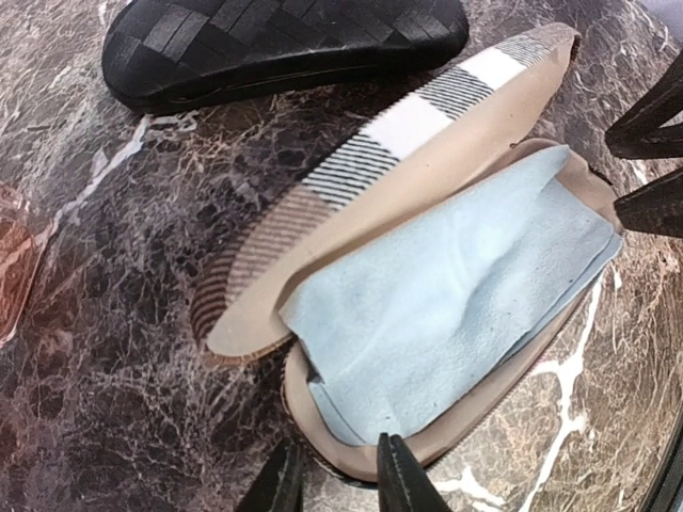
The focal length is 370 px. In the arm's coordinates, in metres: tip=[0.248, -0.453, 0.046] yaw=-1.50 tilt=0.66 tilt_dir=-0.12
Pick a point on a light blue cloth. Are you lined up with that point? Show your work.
Light blue cloth: at (401, 324)
Where the gripper would land, going straight down: (336, 442)
Offset right in the image ≈ 0.022 m
Offset up in the image ≈ 0.036 m
Image right, in the arm's axes = (cos(yaw), sin(yaw)) = (cos(-1.50), sin(-1.50)) = (0.071, -0.997)
Image up, in the arm's axes = (-sin(yaw), cos(yaw)) = (0.997, 0.071)
Move = offset right * image right + offset up * image up = 0.022 * (0.071, -0.997) + 0.036 * (0.997, 0.071) = (0.037, -0.019) m
Goal = tip + move = (0.248, -0.453) + (0.037, -0.019) = (0.285, -0.472) m
Length of the move = sqrt(0.037^2 + (-0.019)^2) = 0.042 m
Lined up (within 0.02 m)? 0.042 >= 0.02, so no
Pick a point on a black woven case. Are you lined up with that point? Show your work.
Black woven case: at (176, 56)
Where the gripper would land, going straight down: (336, 442)
Offset right in the image ≈ -0.058 m
Offset up in the image ≈ 0.129 m
Image right, in the arm's axes = (cos(yaw), sin(yaw)) = (cos(-1.50), sin(-1.50)) = (0.071, -0.997)
Image up, in the arm's axes = (-sin(yaw), cos(yaw)) = (0.997, 0.071)
Move = offset right * image right + offset up * image up = -0.058 * (0.071, -0.997) + 0.129 * (0.997, 0.071) = (0.124, 0.067) m
Goal = tip + move = (0.248, -0.453) + (0.124, 0.067) = (0.372, -0.386) m
Length of the move = sqrt(0.124^2 + 0.067^2) = 0.141 m
Lined up (within 0.02 m)? 0.141 >= 0.02, so no
